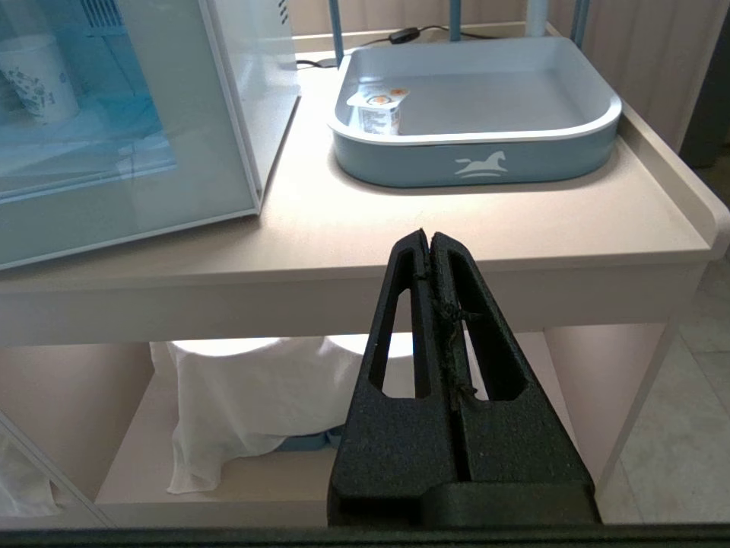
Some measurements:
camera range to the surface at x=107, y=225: 52 cm
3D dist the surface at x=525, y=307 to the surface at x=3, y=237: 52 cm
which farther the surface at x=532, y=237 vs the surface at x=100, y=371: the surface at x=100, y=371
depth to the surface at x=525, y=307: 49 cm
